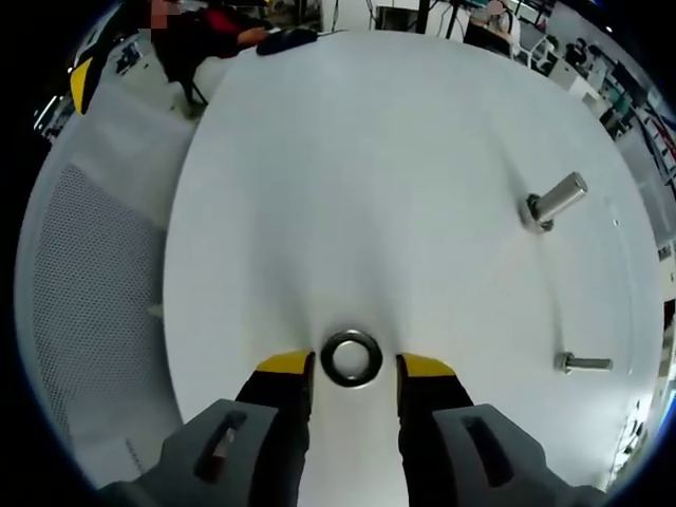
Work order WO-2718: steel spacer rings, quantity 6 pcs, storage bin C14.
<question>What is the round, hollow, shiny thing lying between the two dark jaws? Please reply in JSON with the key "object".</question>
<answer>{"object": "metal ring"}</answer>
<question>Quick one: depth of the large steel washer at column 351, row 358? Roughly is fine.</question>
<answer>12 cm.</answer>
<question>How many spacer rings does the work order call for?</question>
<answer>6 pcs</answer>
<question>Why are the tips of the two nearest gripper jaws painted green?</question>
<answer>They're yellow, not green.</answer>
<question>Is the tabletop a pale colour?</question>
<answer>Yes, it's whitish.</answer>
